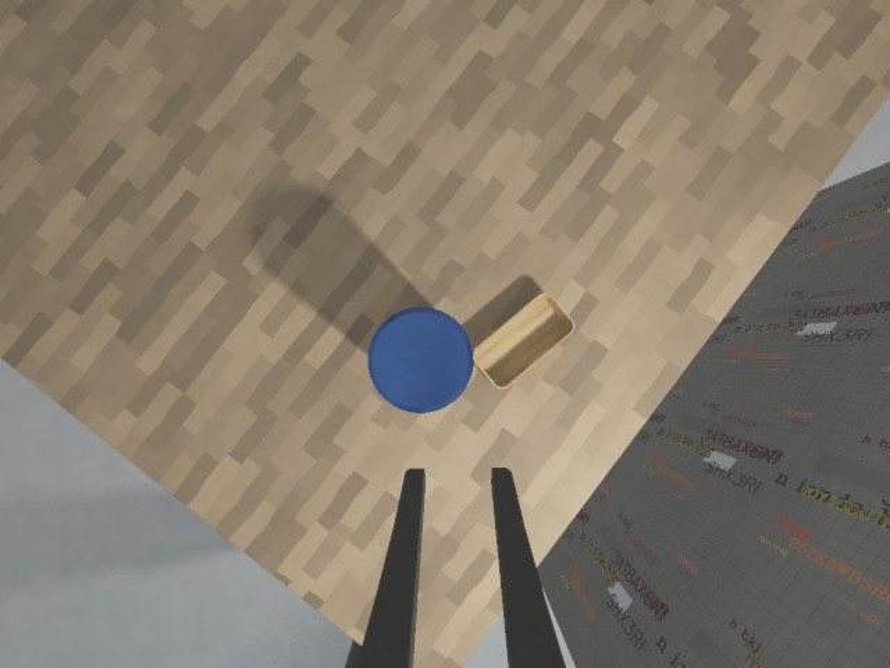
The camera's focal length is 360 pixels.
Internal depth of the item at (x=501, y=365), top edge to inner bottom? 0.02 meters.
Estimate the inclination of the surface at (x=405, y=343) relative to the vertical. 90 degrees.
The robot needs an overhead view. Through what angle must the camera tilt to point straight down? 2 degrees.
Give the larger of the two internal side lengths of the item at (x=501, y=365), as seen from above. 0.09 meters.
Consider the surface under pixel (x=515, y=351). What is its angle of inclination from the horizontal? 0 degrees.
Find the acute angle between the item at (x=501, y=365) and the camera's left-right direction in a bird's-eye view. 40 degrees.
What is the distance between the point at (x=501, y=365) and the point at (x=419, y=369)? 0.13 meters.
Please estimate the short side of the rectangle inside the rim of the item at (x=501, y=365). 0.04 meters.
